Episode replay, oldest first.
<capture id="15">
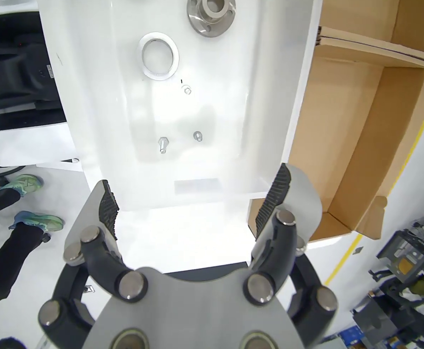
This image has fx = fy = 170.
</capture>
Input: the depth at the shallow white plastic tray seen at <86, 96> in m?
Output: 0.195 m
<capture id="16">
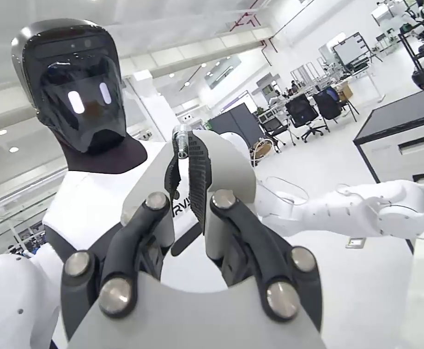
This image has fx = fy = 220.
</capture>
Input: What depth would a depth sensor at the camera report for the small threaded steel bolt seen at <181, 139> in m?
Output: 0.124 m
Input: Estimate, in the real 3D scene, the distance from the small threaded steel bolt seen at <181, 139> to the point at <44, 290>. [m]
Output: 0.345 m
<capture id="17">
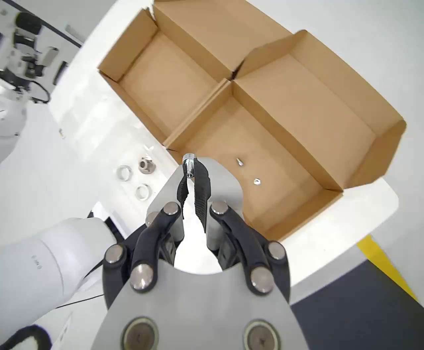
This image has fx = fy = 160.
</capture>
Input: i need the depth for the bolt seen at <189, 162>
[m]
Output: 0.127 m
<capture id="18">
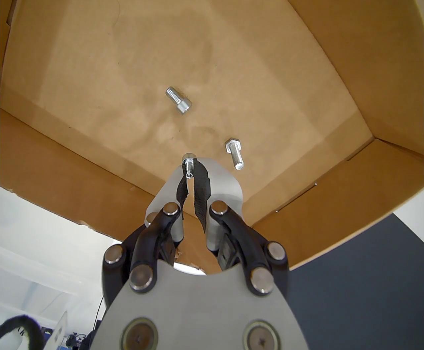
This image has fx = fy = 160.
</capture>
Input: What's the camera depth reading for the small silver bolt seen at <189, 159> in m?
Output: 0.126 m
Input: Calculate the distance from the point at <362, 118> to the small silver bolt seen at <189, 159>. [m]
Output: 0.168 m
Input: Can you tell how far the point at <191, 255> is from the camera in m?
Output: 0.161 m
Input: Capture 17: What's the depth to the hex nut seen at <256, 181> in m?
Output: 0.380 m
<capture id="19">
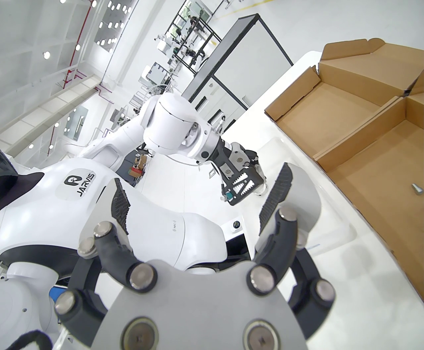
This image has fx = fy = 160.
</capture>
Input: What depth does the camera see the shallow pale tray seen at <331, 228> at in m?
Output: 0.332 m
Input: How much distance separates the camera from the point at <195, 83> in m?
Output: 1.018 m
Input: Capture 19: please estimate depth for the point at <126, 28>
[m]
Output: 4.273 m
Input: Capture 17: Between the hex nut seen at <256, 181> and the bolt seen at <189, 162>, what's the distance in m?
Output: 0.292 m
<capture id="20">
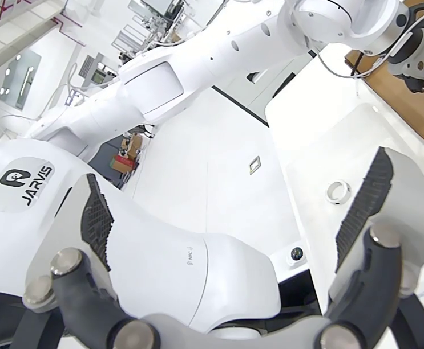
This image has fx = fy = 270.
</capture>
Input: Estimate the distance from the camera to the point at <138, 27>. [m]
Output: 5.040 m
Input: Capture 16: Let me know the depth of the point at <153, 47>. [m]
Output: 5.469 m
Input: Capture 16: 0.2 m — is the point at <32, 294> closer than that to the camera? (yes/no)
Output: no
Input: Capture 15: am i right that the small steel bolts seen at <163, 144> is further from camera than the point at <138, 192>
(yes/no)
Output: no
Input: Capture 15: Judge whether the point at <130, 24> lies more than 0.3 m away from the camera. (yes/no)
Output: no
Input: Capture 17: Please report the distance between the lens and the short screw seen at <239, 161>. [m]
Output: 0.387 m
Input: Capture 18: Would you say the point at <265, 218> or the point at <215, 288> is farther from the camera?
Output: the point at <265, 218>
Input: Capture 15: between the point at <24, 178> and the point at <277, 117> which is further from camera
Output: the point at <24, 178>
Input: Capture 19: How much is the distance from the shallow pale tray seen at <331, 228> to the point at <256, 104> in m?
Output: 0.663 m
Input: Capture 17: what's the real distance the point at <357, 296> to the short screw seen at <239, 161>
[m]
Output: 1.026 m
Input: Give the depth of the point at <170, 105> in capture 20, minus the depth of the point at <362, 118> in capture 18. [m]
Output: 0.311 m
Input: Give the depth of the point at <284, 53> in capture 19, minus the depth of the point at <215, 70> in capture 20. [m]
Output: 0.473 m
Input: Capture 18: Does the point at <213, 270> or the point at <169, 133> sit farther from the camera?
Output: the point at <213, 270>
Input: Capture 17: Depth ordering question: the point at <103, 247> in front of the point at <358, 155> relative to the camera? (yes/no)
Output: no
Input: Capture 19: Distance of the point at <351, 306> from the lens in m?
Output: 0.248 m
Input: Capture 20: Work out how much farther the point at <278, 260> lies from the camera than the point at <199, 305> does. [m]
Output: 0.557 m
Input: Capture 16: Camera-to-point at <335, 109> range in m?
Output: 3.151 m
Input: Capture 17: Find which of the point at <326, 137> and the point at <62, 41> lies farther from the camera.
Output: the point at <62, 41>
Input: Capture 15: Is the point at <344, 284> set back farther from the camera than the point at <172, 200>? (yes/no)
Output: yes
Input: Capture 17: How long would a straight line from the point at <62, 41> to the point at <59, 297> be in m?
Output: 0.935 m
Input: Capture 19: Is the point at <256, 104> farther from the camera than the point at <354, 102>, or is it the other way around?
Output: the point at <256, 104>
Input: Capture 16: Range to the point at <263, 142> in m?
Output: 4.529 m
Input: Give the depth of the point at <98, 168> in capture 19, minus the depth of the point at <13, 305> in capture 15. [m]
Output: -0.953 m
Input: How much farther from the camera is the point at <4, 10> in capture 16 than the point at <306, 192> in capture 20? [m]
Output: 2.130 m
